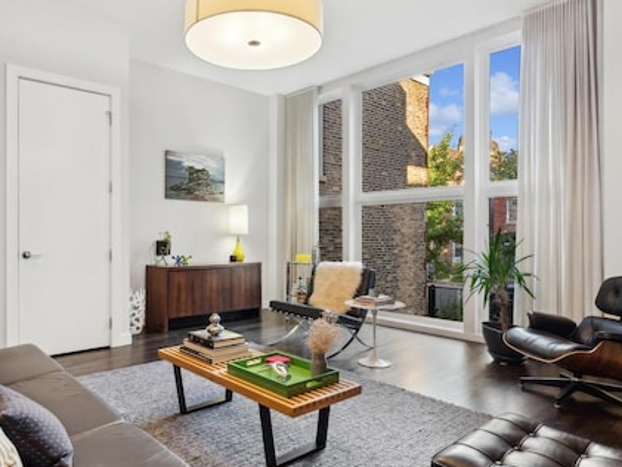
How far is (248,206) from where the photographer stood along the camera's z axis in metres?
6.45

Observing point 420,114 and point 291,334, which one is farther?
point 420,114

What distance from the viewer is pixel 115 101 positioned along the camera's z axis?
166 inches

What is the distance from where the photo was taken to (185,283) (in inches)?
200

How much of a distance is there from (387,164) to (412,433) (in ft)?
12.7

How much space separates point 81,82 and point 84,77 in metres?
0.11

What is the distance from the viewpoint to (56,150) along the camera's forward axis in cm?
383

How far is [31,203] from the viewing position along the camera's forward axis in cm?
368

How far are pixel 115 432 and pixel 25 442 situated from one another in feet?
1.30

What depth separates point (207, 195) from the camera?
19.4 ft

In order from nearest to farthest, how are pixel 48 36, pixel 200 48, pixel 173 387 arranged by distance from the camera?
pixel 200 48, pixel 173 387, pixel 48 36

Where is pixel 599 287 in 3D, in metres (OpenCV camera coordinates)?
(2.33, 0.44, 4.09)

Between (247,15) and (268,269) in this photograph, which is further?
(268,269)

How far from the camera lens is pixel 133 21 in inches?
167

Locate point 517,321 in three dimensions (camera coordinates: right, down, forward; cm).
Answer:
(190, 83, 456)

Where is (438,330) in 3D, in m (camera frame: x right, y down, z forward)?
(1.36, 1.07, 5.25)

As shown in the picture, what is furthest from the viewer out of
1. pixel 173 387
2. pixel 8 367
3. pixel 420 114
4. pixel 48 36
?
pixel 420 114

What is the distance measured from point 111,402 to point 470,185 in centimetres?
405

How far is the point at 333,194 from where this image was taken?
6.43 m

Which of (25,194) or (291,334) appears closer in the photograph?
(25,194)

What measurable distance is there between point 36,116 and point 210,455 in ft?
10.5

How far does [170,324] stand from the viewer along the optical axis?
5.04 meters

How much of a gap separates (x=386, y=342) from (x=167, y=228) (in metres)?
2.88
